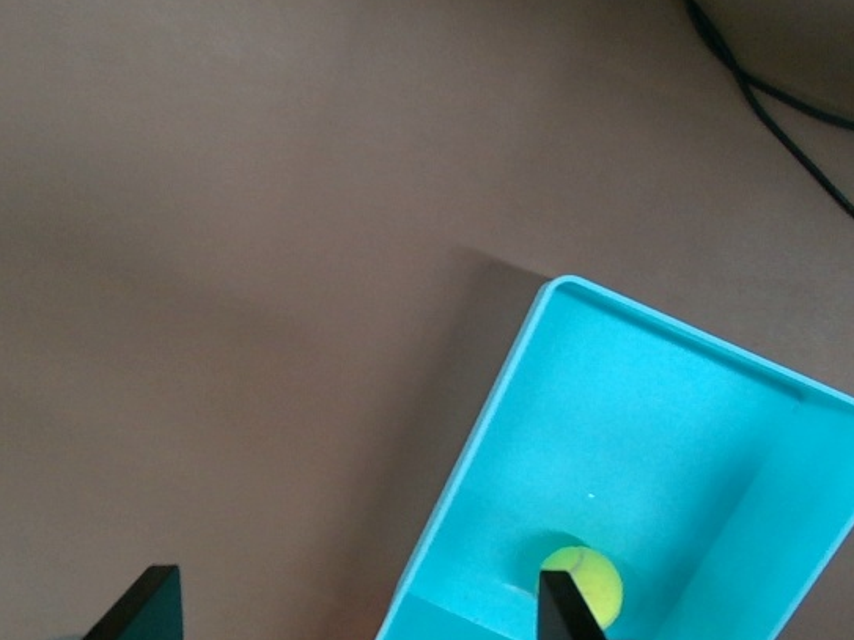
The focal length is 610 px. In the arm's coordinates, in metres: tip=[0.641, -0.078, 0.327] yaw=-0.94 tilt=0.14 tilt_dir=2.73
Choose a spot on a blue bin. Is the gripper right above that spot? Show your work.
Blue bin: at (633, 437)
Spot straight below the gripper: (439, 356)
Gap right in the image ≈ 0.158 m
Gap up in the image ≈ -0.066 m
Image right, in the arm's axes = (cos(yaw), sin(yaw)) = (cos(-0.94), sin(-0.94)) = (0.590, -0.808)
Image up, in the arm's axes = (-sin(yaw), cos(yaw)) = (0.808, 0.590)
Move = gap right · image right + gap up · image up = 0.158 · (0.590, -0.808) + (-0.066) · (0.808, 0.590) = (0.040, -0.167) m
Target = tip + move = (0.641, -0.078) + (0.040, -0.167) = (0.681, -0.245) m
Length of the move = √(0.040² + (-0.167)²) = 0.172 m
Lined up (within 0.02 m)? 0.172 ≥ 0.02, so no
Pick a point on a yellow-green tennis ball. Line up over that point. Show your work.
Yellow-green tennis ball: at (598, 581)
Spot straight below the gripper: (439, 356)
Gap right in the image ≈ 0.127 m
Gap up in the image ≈ -0.167 m
Image right, in the arm's axes = (cos(yaw), sin(yaw)) = (cos(-0.94), sin(-0.94)) = (0.590, -0.808)
Image up, in the arm's axes = (-sin(yaw), cos(yaw)) = (0.808, 0.590)
Move = gap right · image right + gap up · image up = 0.127 · (0.590, -0.808) + (-0.167) · (0.808, 0.590) = (-0.060, -0.201) m
Target = tip + move = (0.641, -0.078) + (-0.060, -0.201) = (0.581, -0.279) m
Length of the move = √((-0.060)² + (-0.201)²) = 0.210 m
Lined up before the move (within 0.02 m)? 0.210 ≥ 0.02, so no
